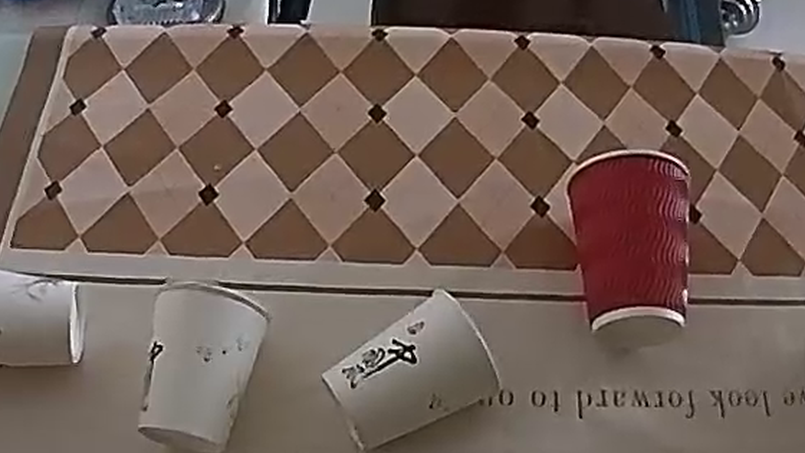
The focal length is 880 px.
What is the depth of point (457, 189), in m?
0.654
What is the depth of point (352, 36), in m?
0.744
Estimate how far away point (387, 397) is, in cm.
50.3
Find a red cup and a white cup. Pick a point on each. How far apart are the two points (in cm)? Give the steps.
Red cup: at (628, 200), depth ≈ 55.2 cm
White cup: at (430, 363), depth ≈ 50.5 cm
Offset in the image plane ≈ 16.7 cm
Depth offset = 55.2 - 50.5 = 4.7 cm
Total distance = √(offset in the image plane² + depth offset²) = √(16.7² + 4.7²) = 17.3 cm
